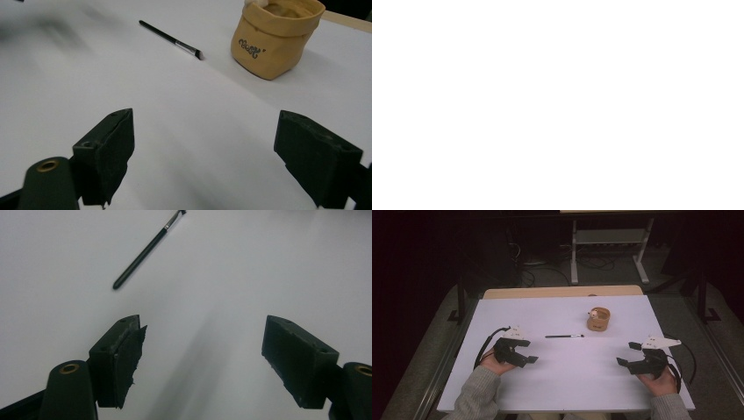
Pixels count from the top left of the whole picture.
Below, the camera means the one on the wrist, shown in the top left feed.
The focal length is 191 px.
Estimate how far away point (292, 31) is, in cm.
18.1
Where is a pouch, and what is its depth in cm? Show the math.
Pixel: (275, 37)
Edges: (241, 18), (304, 46)
Apparent span = sqrt((304 - 241)^2 + (46 - 18)^2) = 69 px
True span: about 7.4 cm
Distance from the camera = focal length * true span / apparent span = 191 * 7.4 / 69 = 20.5 cm
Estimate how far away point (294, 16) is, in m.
0.218
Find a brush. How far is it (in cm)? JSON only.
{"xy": [171, 39], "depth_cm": 29.1}
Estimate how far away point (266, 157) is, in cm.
16.4
